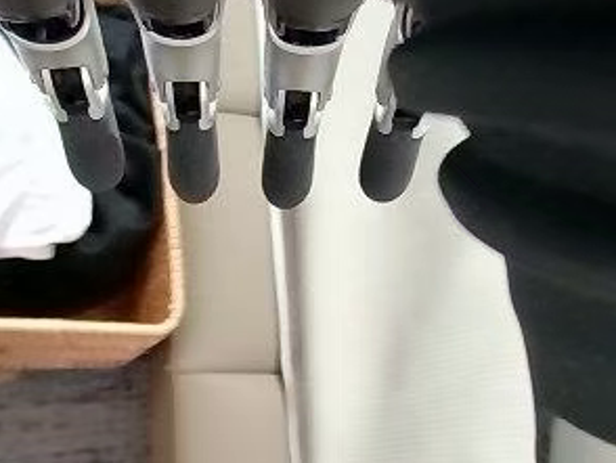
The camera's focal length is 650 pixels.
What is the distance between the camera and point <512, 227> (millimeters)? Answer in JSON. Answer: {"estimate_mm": 65}
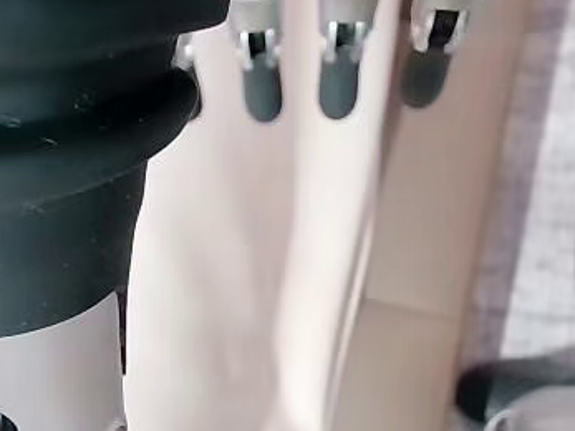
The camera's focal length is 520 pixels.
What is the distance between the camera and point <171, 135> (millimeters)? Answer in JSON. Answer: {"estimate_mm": 63}
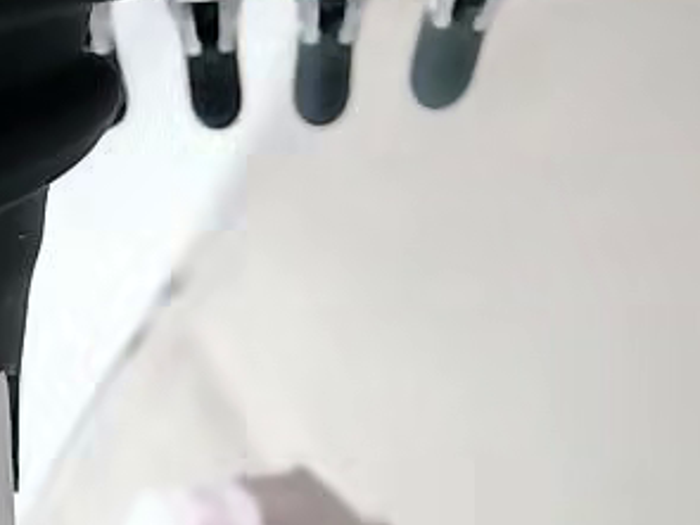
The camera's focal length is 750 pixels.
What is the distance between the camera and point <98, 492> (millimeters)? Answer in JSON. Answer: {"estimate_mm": 413}
